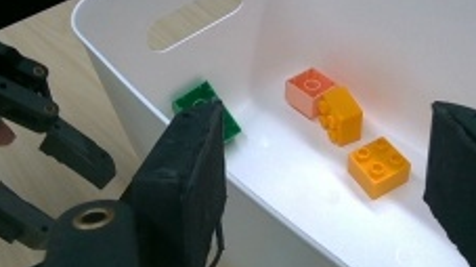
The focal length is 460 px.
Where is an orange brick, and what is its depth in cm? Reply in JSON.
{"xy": [376, 162], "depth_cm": 31.5}
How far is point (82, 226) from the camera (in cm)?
6.2
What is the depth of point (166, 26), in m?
0.48
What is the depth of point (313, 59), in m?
0.38
